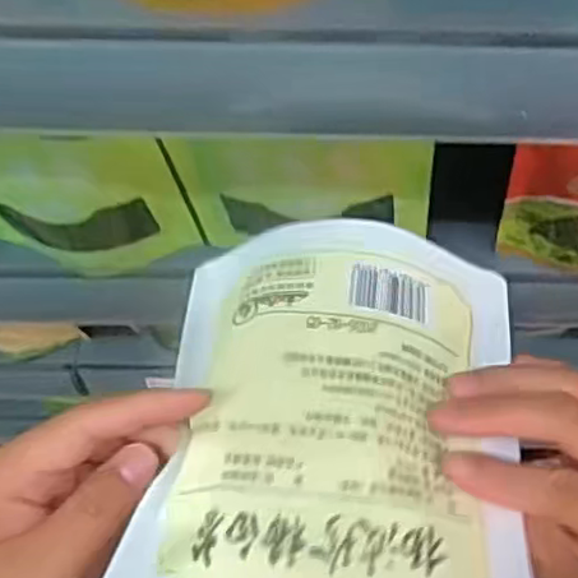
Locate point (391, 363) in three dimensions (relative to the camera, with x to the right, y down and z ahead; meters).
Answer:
(0.038, 0.028, 0.291)

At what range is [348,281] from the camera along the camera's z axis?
0.312 metres

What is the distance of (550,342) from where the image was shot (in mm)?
795

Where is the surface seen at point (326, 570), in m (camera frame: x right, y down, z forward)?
(0.012, 0.089, 0.246)

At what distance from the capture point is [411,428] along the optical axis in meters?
0.278

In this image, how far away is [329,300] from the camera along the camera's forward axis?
30.6 centimetres

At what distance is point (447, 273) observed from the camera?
0.335 meters

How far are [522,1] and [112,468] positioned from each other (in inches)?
10.04

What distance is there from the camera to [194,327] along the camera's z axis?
0.336 metres

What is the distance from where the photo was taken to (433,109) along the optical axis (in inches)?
17.01

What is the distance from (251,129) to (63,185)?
11.4cm

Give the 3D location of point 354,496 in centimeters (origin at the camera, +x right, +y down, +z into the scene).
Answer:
(2.2, 6.8, 25.7)

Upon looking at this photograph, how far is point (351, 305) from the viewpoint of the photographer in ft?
1.001

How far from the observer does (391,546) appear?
24.9 cm
